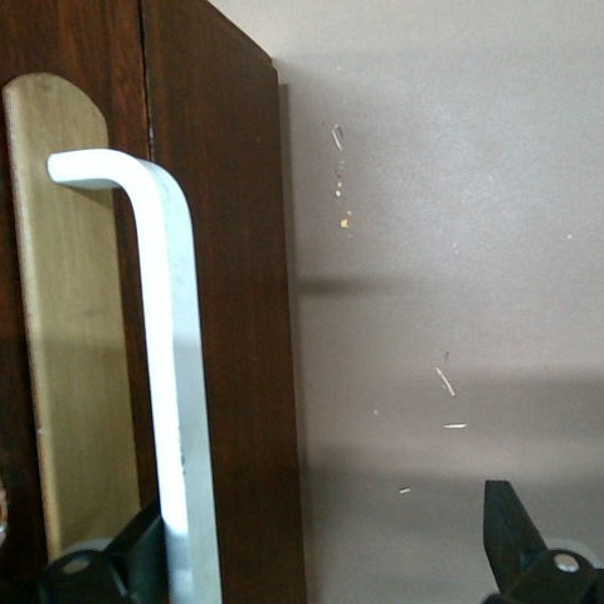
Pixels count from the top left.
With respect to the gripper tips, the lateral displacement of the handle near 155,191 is 4.3 cm to the left.
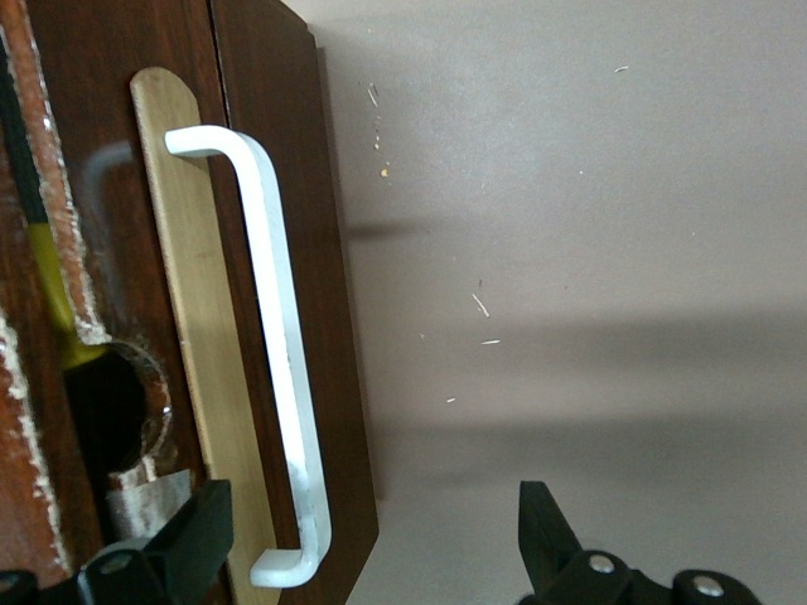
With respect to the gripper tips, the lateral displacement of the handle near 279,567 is 3.7 cm to the left.
